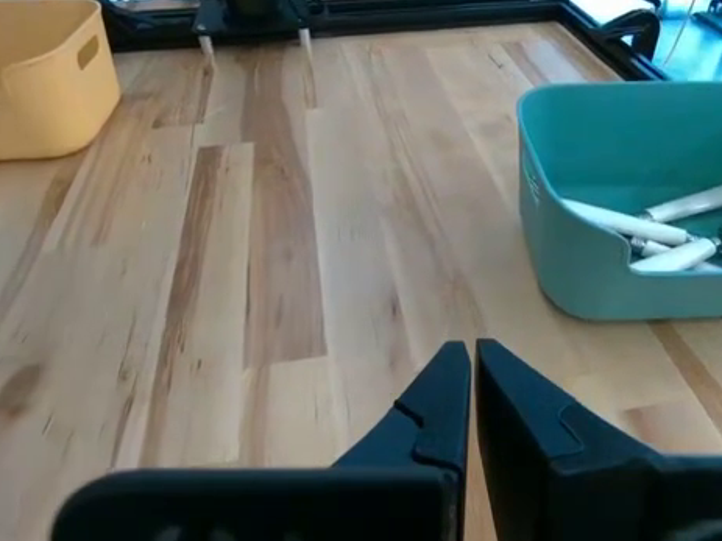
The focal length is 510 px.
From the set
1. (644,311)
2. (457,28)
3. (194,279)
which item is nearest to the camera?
(644,311)

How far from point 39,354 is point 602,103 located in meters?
0.36

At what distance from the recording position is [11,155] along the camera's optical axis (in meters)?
0.42

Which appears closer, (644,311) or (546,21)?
(644,311)

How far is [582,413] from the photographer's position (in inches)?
2.65

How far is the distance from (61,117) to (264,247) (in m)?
0.21

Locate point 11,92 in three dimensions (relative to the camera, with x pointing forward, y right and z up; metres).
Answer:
(0.385, -0.242, 0.124)

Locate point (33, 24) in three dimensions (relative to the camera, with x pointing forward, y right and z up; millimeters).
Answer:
(480, -284, 216)

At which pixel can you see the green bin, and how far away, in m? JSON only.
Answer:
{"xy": [694, 198], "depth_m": 0.320}

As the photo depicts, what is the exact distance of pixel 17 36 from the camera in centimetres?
48.5

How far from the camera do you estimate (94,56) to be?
0.45 metres

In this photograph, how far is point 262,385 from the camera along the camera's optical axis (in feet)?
0.86

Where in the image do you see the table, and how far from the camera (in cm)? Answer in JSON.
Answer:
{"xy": [275, 259], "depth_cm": 33.0}

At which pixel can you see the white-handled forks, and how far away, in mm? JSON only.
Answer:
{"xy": [655, 229], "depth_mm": 295}

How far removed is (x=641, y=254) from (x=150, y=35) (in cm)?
55.9

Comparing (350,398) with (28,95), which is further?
(28,95)

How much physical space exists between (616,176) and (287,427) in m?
0.27

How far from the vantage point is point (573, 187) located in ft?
1.13

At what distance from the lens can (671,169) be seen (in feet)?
1.09

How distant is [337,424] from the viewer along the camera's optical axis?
0.798 feet
